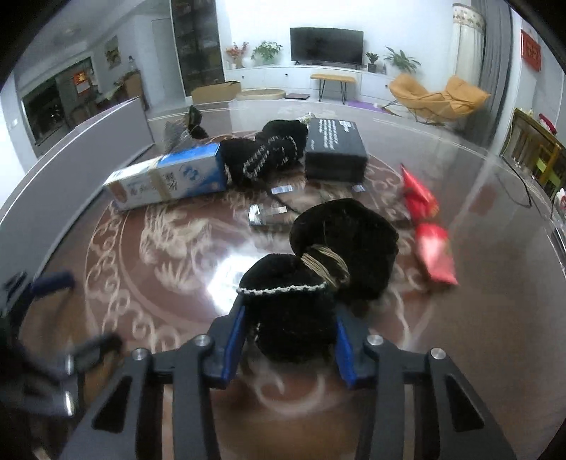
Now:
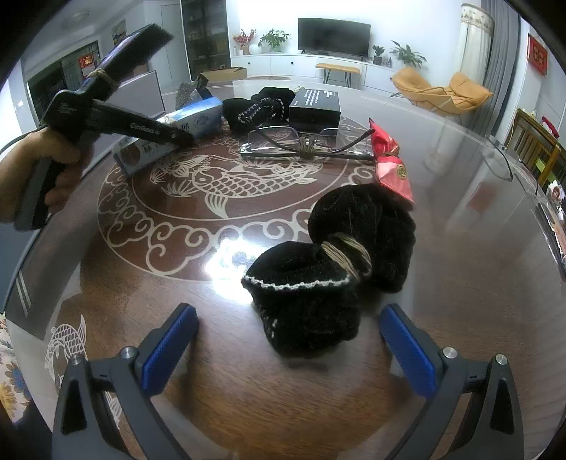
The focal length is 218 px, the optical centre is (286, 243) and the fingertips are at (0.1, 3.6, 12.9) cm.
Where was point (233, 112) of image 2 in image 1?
[235, 158]
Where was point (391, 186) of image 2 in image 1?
[439, 271]
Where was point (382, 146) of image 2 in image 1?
[419, 205]
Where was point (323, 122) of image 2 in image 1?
[346, 168]
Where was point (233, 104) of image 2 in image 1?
[235, 146]
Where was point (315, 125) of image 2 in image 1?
[336, 171]
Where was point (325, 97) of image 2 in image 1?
[344, 133]
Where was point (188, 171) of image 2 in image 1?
[185, 246]
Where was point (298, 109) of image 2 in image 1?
[317, 154]
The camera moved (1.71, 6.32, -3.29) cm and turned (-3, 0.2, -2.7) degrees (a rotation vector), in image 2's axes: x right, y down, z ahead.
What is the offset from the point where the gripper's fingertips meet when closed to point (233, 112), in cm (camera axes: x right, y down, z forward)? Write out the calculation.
In image 1: (235, 158)
Lens distortion: too large to triangulate
Estimated depth ≈ 22.1 cm
Right of the camera ≈ -6.3 cm
Down from the camera ≈ -15.7 cm
Offset = (right, down, depth) - fingertips = (-6.3, -15.7, 22.1) - (0.1, 3.6, 12.9) = (-6.4, -19.3, 9.2) cm
Would the fingertips close on that exact spot? no
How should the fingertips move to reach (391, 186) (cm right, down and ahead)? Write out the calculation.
In image 1: (439, 271)
Lens distortion: too large to triangulate
Estimated depth ≈ 15.5 cm
Right of the camera ≈ 8.4 cm
Down from the camera ≈ -4.6 cm
Offset = (right, down, depth) - fingertips = (8.4, -4.6, 15.5) - (0.1, 3.6, 12.9) = (8.3, -8.2, 2.6) cm
Would the fingertips close on that exact spot? no
